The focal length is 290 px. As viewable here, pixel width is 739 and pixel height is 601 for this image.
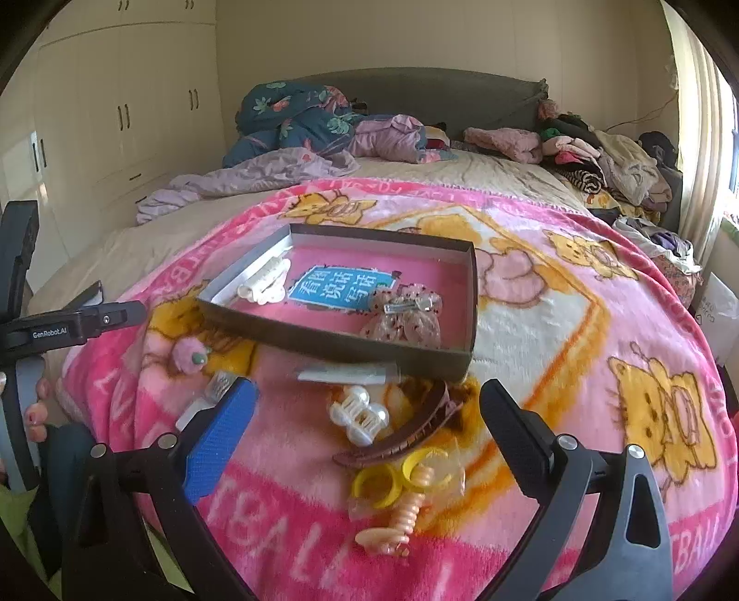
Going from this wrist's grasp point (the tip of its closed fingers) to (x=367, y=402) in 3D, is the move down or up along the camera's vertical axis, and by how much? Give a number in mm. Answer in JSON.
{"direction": "down", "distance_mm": 38}

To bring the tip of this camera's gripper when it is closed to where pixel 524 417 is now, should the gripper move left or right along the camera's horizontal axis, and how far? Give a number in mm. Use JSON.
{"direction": "right", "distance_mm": 50}

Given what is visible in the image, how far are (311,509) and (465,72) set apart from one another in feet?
7.53

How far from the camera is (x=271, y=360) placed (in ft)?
0.89

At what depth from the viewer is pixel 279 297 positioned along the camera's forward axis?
0.34 metres

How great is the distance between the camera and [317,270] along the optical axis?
0.40m

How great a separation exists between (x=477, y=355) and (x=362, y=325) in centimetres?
12.5

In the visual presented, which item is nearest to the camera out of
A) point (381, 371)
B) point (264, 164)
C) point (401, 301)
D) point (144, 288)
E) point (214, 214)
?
point (381, 371)

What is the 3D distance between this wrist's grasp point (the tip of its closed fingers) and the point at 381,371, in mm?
96

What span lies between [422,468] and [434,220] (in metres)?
0.47

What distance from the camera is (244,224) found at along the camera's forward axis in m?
0.55

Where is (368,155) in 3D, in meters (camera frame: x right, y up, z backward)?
(0.006, 0.732, -1.264)

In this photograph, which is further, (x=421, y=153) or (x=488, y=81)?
(x=488, y=81)

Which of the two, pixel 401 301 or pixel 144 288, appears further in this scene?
pixel 144 288

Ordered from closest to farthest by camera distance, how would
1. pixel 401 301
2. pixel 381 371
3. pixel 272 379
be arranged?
pixel 381 371, pixel 272 379, pixel 401 301

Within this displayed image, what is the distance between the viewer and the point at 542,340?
27.2 cm

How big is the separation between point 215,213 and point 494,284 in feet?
2.53

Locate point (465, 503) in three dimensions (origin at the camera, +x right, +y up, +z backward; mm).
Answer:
(71, -144, -159)

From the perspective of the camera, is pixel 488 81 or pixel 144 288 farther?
pixel 488 81

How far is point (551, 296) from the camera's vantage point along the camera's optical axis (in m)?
0.33

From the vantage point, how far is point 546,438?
0.213 ft

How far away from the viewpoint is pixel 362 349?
0.24 meters

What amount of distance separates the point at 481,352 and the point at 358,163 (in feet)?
3.71

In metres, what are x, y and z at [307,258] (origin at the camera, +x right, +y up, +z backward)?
(-0.092, 0.071, -0.429)

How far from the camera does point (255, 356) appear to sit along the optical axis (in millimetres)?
276

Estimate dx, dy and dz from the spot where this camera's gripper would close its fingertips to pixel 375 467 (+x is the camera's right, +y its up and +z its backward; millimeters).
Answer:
(5, -81, -51)

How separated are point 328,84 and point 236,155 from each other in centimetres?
119.3
